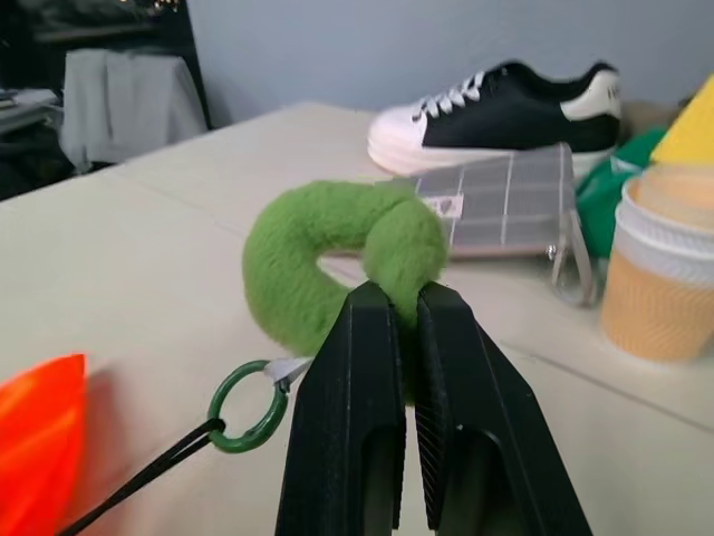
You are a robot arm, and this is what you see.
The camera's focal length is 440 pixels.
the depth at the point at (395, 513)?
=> The depth is 7 centimeters.
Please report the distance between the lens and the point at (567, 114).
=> That's 43 centimeters.
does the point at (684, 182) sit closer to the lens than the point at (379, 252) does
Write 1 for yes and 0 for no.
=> 0
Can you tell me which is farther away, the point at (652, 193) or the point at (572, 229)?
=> The point at (572, 229) is more distant.
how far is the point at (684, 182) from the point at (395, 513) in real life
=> That's roughly 25 centimeters.
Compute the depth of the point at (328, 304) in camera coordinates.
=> It's roughly 10 centimeters from the lens.
